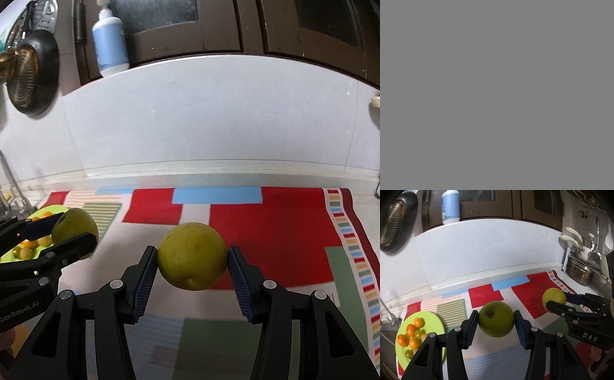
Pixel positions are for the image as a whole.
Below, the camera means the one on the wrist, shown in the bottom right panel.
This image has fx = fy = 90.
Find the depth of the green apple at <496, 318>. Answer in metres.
0.098 m
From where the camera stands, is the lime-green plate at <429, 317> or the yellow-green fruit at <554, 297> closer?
the yellow-green fruit
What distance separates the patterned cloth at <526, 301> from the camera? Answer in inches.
11.0 in
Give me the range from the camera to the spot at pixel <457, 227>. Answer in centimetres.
20.1 cm
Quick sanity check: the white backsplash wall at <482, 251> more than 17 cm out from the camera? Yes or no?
yes
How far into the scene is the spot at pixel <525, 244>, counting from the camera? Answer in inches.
12.3 in
